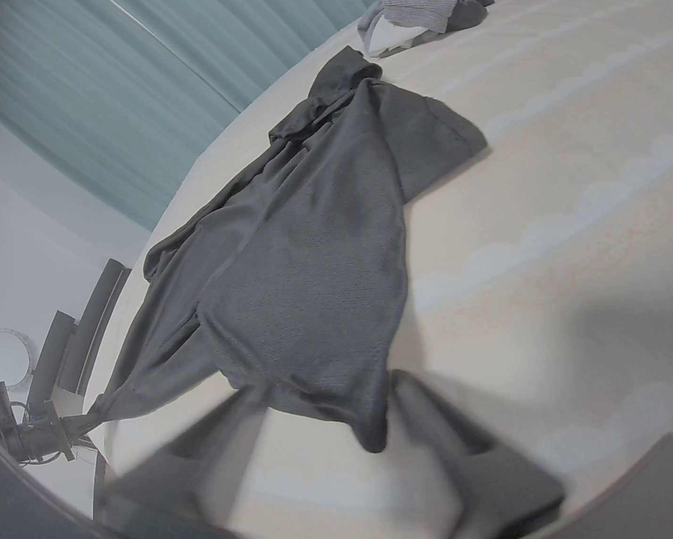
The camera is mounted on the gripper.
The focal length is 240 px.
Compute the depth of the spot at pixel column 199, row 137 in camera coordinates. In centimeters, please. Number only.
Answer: 143
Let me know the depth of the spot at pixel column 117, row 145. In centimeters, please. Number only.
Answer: 133
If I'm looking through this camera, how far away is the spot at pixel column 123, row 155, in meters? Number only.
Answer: 1.42
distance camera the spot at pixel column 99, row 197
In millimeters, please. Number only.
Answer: 1680
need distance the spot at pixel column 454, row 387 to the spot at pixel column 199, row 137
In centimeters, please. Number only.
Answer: 194
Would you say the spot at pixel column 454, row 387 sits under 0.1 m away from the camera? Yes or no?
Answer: Yes.
